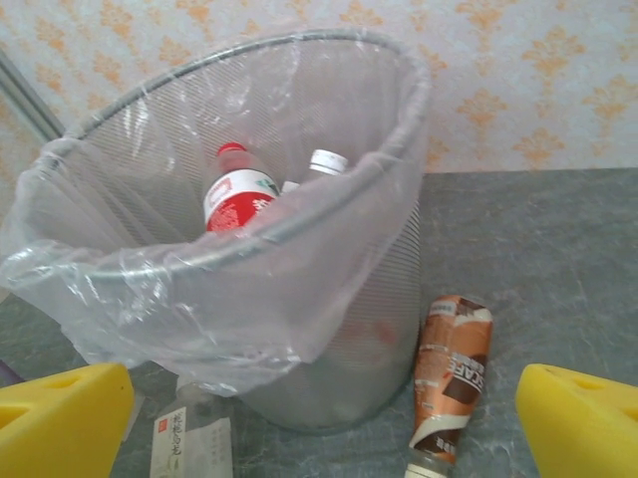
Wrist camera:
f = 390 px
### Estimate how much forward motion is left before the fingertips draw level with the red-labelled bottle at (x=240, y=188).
19.4 centimetres

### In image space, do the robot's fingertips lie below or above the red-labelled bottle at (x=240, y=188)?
below

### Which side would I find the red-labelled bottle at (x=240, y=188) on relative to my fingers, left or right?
left

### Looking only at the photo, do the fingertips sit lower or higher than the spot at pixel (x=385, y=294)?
lower

